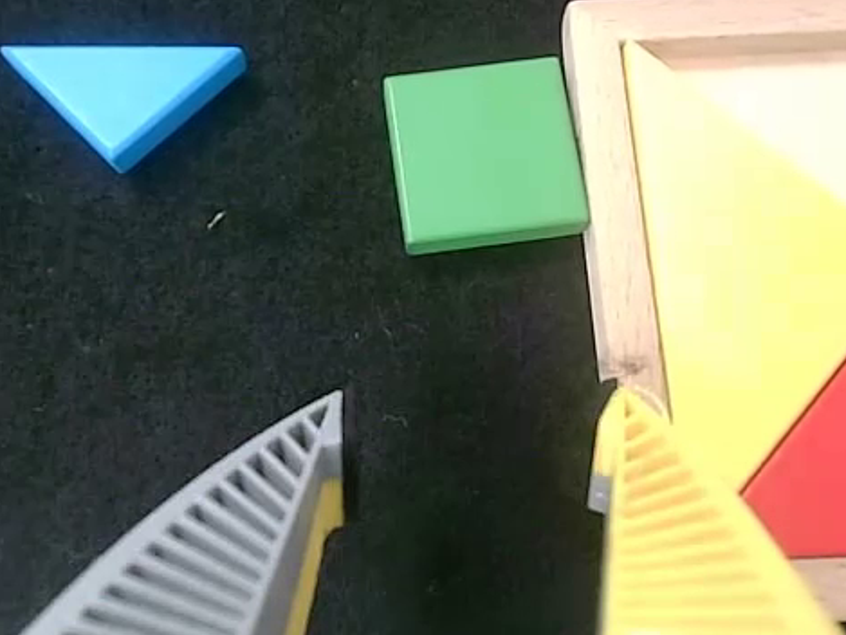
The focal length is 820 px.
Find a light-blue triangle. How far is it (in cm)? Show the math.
Location: (123, 91)
Edge pixels: (122, 46), (122, 172)
Size in pixels = 172 - 46 = 126 px
True size ≈ 2.5 cm
Depth = focal length × true size / size in pixels = 820 × 2.5 / 126 = 16.3 cm
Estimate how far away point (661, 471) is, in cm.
10.9
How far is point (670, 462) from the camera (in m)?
0.11
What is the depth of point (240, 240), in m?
0.16
